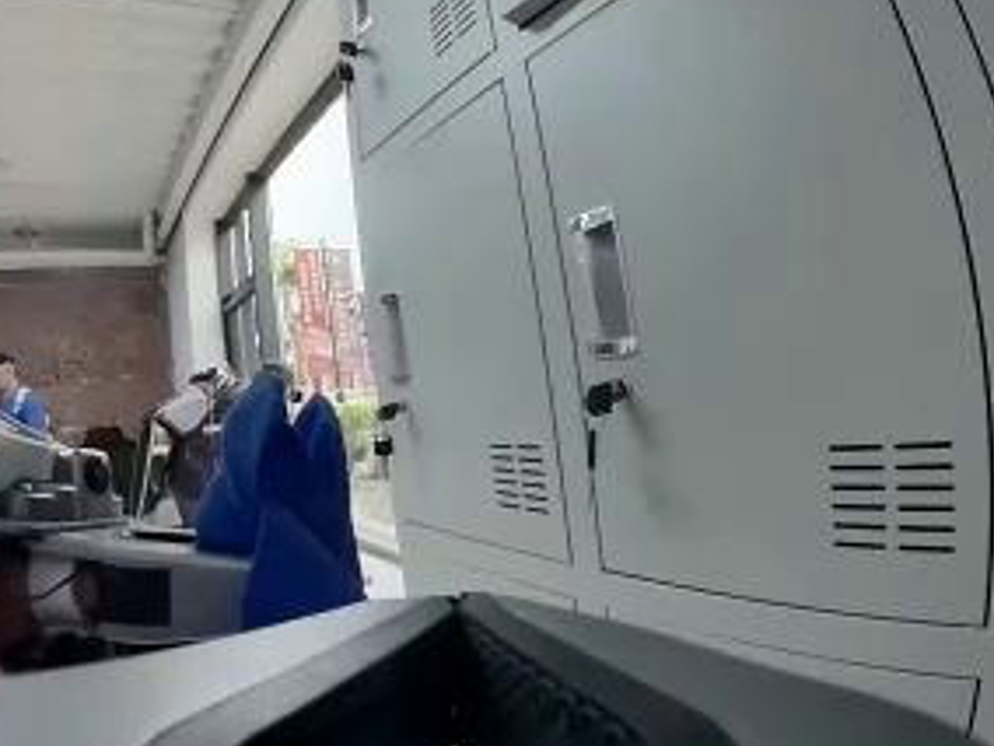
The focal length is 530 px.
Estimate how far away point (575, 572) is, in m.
0.411
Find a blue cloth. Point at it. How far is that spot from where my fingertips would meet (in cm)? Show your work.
Where the fingertips would meet: pixel (424, 589), depth ~ 10.7 cm
Blue cloth: pixel (278, 506), depth ~ 16.7 cm
Forward = object depth - fingertip depth = 16.7 - 10.7 = 6.0 cm
Right of the fingertips ~ -5.3 cm
Down from the fingertips ~ 0.2 cm
Total distance = sqrt(forward**2 + right**2 + down**2) = sqrt(6.0**2 + (-5.3)**2 + 0.2**2) = 8.0 cm
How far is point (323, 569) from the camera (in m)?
0.165
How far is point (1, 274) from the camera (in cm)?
343.3
